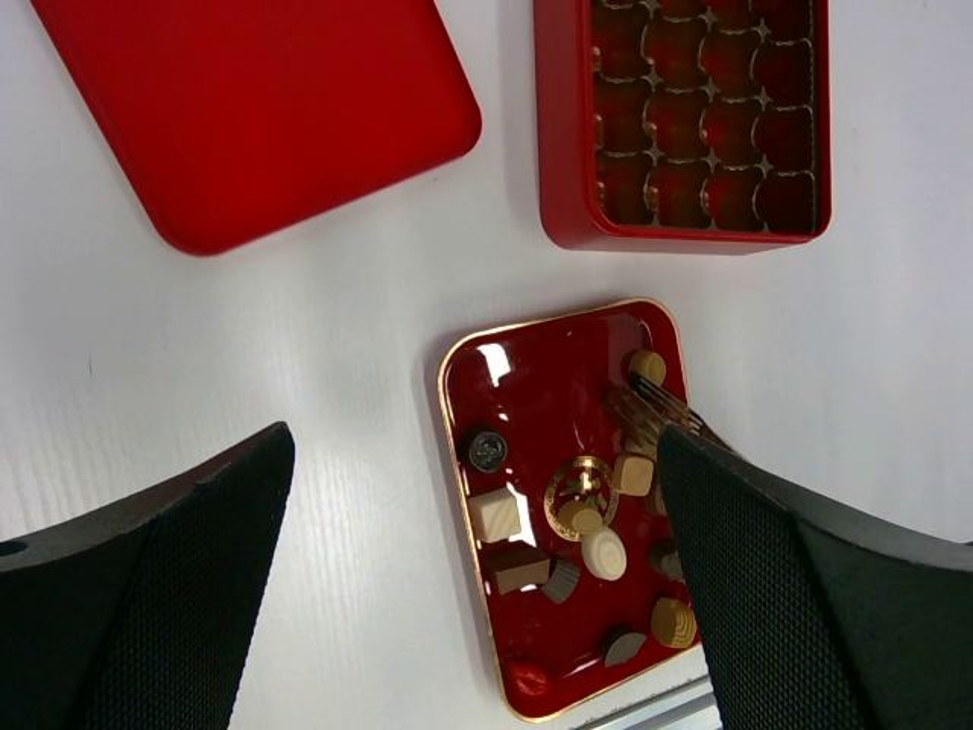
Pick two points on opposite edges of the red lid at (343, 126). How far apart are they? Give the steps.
Actual size ≈ 19.3 cm
Opposite edges: (101, 126), (479, 126)
Size in pixels = 479 − 101 = 378 px
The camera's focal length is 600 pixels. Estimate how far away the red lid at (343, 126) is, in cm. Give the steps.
Distance from the camera = focal length × actual size ÷ size in pixels = 600 × 19.3 ÷ 378 = 30.6 cm
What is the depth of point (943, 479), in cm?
52.8
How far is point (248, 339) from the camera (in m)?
0.309
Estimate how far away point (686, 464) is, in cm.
13.2
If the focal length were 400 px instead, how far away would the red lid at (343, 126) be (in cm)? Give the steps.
Distance from the camera = focal length × actual size ÷ size in pixels = 400 × 19.3 ÷ 378 = 20.4 cm
